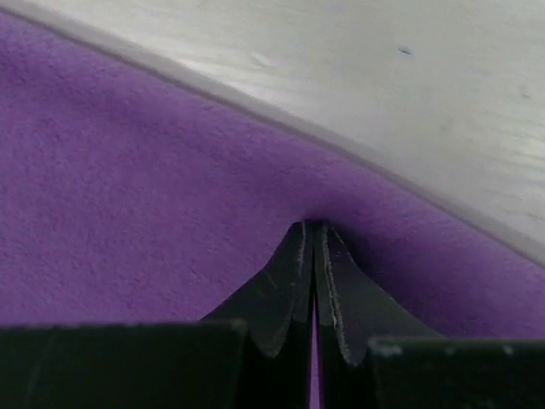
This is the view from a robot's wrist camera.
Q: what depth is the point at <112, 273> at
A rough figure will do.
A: 0.17 metres
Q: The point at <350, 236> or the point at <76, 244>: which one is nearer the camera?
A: the point at <350, 236>
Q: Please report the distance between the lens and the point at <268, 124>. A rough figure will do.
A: 0.15 metres
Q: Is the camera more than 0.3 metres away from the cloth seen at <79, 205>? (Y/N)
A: N
